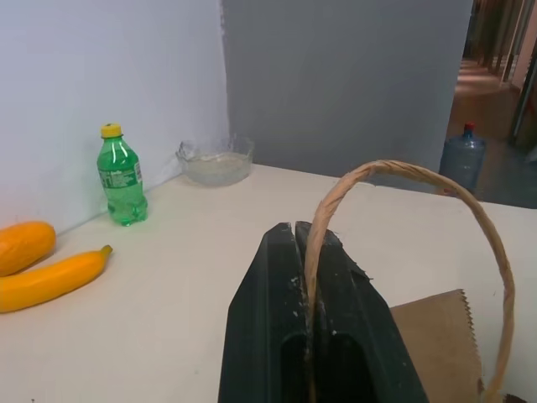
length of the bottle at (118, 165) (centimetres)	16.0
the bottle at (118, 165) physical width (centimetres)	5.7
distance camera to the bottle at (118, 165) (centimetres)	49.5
